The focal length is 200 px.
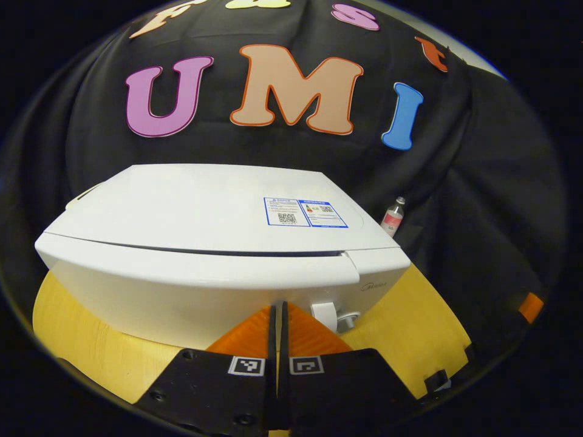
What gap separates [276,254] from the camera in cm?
15.0

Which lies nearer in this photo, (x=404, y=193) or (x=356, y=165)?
(x=356, y=165)

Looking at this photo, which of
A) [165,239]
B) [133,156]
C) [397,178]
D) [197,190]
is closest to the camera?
[165,239]

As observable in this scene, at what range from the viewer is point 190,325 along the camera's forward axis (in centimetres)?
14.9

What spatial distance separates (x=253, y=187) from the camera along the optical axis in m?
0.246

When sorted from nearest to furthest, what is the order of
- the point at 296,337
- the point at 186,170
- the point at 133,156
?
1. the point at 296,337
2. the point at 186,170
3. the point at 133,156

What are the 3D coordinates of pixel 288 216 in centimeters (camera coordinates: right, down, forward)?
(-0.3, -0.2, 19.9)

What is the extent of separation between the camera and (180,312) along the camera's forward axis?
131 mm

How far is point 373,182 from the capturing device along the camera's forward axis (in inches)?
27.52

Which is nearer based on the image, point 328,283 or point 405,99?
point 328,283

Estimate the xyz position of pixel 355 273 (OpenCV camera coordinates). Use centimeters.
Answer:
(5.2, 5.0, 14.6)

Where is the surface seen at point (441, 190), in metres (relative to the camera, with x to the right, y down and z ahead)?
(0.790, -0.169, 0.786)

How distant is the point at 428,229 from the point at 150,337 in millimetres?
1197

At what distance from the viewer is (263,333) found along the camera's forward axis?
0.314 ft

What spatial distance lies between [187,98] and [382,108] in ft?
2.108

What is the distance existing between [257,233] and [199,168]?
0.199 m

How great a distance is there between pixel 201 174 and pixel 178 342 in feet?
0.928

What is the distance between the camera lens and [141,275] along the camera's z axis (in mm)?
100

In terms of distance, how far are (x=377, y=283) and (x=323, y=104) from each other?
575 mm

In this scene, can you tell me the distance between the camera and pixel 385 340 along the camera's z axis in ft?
0.977

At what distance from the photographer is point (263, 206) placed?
0.208m

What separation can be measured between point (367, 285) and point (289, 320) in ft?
0.284

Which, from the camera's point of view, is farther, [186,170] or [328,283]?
[186,170]
